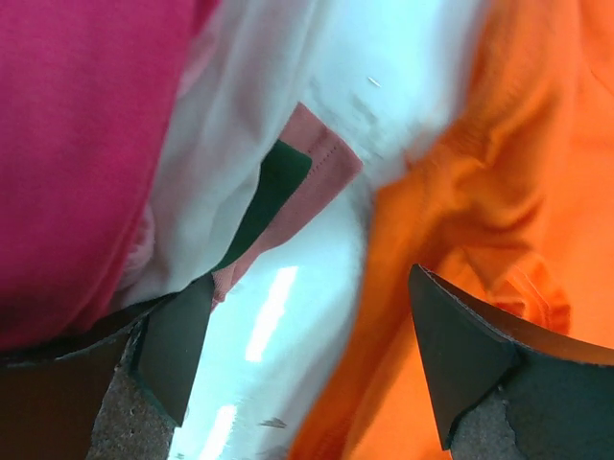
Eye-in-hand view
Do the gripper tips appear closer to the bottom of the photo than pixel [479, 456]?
no
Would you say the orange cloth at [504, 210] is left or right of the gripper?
right
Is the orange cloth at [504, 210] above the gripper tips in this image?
yes
